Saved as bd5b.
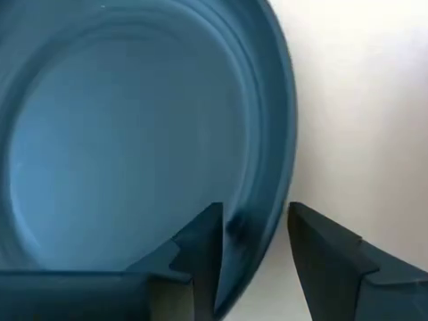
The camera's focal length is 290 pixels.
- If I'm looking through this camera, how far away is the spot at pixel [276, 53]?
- 0.12 metres
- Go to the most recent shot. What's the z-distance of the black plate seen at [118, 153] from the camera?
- 0.15 metres
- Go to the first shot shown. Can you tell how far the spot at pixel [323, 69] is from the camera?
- 0.12 metres
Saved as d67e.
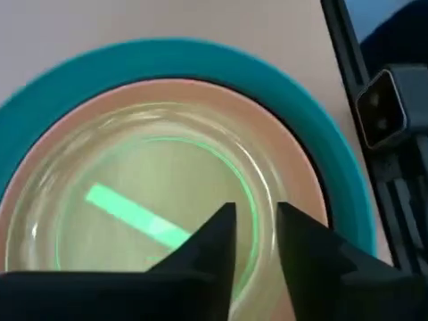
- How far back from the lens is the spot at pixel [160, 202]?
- 0.19 metres
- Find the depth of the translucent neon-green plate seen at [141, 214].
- 0.19 metres
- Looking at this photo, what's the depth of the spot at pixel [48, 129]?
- 0.19 metres
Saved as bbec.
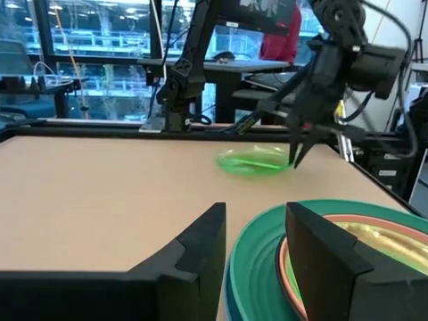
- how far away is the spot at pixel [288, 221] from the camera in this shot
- 0.10 metres
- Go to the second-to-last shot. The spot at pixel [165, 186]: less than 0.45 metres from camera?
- Yes
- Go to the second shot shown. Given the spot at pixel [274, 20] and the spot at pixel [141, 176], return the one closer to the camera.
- The spot at pixel [141, 176]
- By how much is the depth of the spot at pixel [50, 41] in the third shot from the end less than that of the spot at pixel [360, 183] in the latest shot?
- 0.33 metres
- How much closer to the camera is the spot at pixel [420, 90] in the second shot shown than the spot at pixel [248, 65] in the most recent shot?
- 0.91 metres
